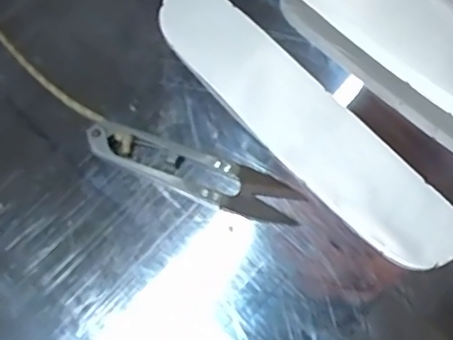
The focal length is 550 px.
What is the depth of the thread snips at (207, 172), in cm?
25.5
